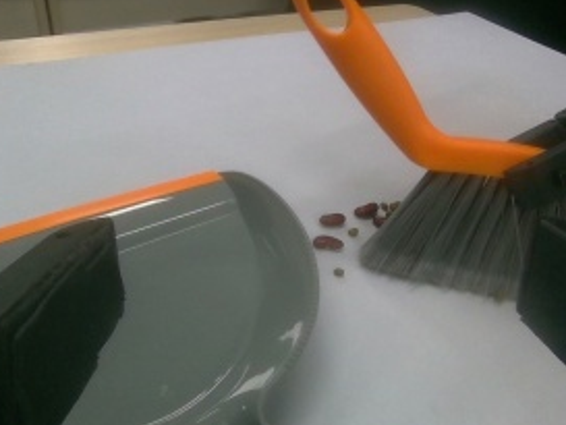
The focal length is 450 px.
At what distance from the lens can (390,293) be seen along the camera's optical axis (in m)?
0.23

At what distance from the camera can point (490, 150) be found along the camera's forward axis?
21.6cm

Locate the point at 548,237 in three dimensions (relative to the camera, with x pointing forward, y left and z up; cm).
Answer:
(9.0, -5.3, -0.5)

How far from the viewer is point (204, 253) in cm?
22.8

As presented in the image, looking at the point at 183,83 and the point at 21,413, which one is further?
the point at 183,83

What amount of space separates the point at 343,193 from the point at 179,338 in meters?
0.14

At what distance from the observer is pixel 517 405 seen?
0.639 feet

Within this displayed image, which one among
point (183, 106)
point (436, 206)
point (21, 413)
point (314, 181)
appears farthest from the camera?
point (183, 106)

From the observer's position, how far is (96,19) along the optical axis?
137.6 cm

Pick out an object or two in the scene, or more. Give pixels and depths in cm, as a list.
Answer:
- grey bristles (459, 233): 25.2 cm

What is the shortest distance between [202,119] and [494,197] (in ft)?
0.66

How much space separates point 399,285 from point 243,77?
236mm

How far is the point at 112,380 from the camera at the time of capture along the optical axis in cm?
17.1

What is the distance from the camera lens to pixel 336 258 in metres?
0.24

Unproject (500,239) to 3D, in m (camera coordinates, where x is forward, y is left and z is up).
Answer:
(0.249, -0.120, -0.015)

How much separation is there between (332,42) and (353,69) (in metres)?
0.01

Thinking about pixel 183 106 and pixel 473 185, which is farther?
pixel 183 106

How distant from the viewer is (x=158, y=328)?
0.19 meters
